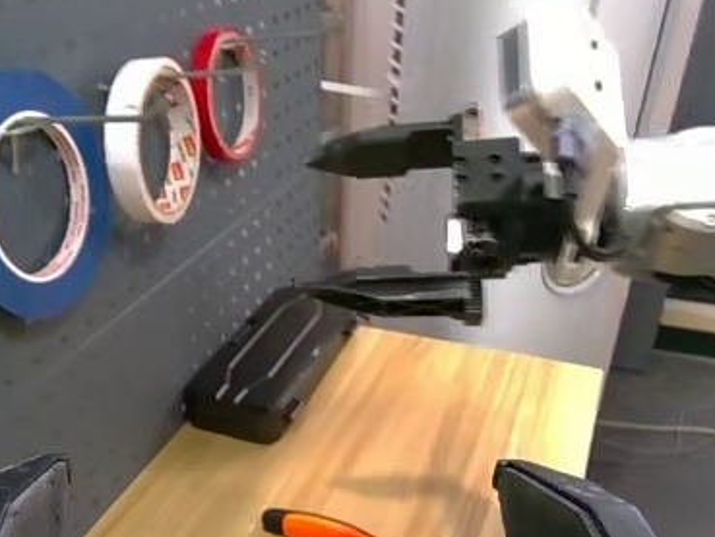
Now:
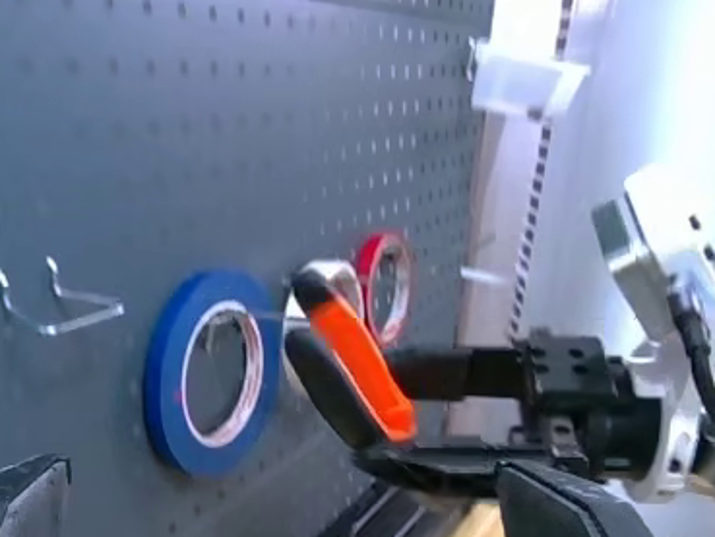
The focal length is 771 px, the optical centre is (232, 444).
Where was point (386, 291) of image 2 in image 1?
[233, 98]
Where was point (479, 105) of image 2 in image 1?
out of view
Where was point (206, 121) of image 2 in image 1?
out of view
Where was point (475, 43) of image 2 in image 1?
out of view
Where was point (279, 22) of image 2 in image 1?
out of view
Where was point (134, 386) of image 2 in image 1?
out of view
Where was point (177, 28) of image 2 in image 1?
out of view
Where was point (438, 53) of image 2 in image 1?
out of view
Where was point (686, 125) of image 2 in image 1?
out of view
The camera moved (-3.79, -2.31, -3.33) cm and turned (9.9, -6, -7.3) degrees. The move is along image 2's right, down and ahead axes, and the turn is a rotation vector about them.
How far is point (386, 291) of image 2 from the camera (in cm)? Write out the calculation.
Match in image 1: (233, 98)
Lens distortion: small
With the camera's turn undone = (233, 98) rotated by (-9.9, 6, 7.3) degrees = (345, 253)
Parallax in x = 345 - 386 = -41 px
Pixels from centre = 345 - 232 = 113 px
Depth = (focal length * move right - pixels from centre * move ahead) / parallax = (771 * (-3.79) - 113 * (-3.33)) / (-41) = (-2922.09 - (-376.29)) / (-41) = -2545.8 / (-41) = 62.1 cm
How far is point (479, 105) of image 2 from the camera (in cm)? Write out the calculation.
Match in image 1: out of view, so can't triangulate
Depth by eye: about 68.6 cm
